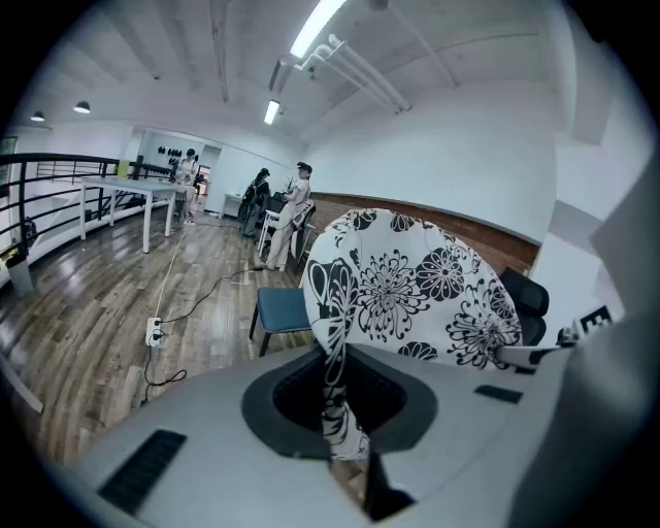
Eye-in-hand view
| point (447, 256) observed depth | 0.2 m |
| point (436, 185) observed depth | 1.2 m |
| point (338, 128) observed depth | 2.8 m |
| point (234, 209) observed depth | 4.2 m |
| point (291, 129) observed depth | 3.6 m |
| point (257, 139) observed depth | 3.7 m |
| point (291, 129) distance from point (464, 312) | 5.5 m |
